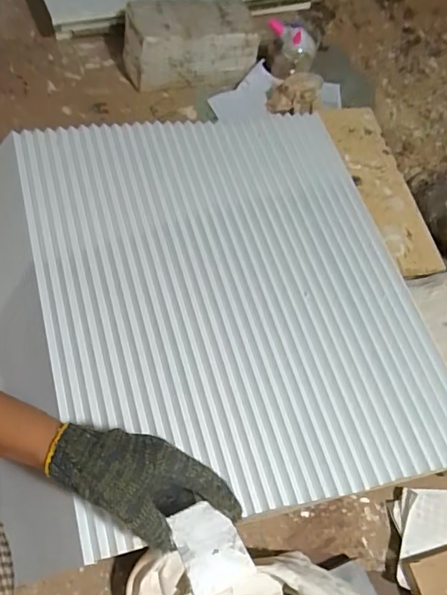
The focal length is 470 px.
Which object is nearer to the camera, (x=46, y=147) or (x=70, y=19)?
(x=46, y=147)

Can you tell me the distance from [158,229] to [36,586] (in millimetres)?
449

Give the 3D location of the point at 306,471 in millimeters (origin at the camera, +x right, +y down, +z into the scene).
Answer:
(88, 193, 508)

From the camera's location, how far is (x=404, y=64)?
109.0 centimetres

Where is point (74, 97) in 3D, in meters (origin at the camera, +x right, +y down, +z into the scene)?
(-0.272, -0.349, 0.872)

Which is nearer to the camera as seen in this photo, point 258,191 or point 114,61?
point 258,191

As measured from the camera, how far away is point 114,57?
37.11 inches

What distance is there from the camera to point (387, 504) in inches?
23.59

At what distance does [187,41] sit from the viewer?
34.33 inches

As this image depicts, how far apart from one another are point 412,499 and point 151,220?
0.488 metres

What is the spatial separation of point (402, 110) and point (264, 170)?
1.524 ft

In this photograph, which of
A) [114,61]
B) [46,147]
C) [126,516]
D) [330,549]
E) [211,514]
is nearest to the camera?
[126,516]

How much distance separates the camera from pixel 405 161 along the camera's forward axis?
0.954 metres

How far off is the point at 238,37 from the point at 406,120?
0.352m

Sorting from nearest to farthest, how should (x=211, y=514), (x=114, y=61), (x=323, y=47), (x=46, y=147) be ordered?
1. (x=211, y=514)
2. (x=46, y=147)
3. (x=114, y=61)
4. (x=323, y=47)

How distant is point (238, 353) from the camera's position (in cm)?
58.3

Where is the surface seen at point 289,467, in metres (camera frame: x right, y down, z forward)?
(0.070, 0.189, 0.507)

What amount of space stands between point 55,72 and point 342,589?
0.924 metres

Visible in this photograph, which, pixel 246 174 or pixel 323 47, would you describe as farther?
pixel 323 47

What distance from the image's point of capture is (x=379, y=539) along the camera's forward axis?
1.880 ft

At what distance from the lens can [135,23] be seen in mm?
877

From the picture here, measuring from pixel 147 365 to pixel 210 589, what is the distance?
0.847 feet

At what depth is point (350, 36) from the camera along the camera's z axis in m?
1.118
